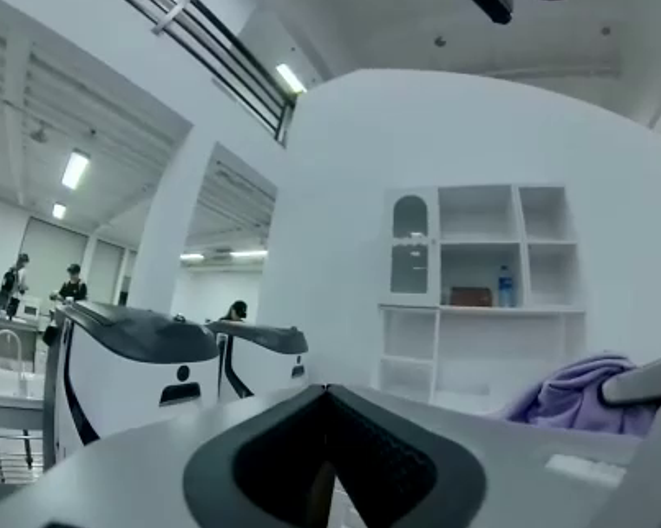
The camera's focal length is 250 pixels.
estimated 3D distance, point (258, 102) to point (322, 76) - 1.89 metres.
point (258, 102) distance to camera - 2.29 metres.
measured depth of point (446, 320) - 1.33 metres.
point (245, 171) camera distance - 2.06 metres.
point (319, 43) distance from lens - 2.99 metres.
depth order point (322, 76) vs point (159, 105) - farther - Point (322, 76).
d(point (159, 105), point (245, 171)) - 0.89 metres.
